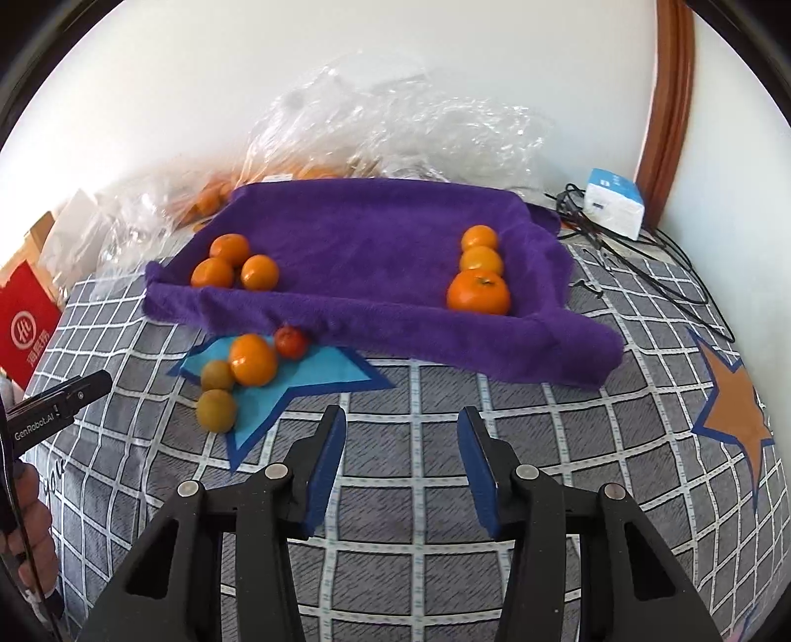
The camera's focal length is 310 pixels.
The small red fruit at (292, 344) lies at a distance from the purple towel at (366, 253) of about 11.9 centimetres.
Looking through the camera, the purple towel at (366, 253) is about 26.8 centimetres away.
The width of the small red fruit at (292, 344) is 2.4 centimetres.
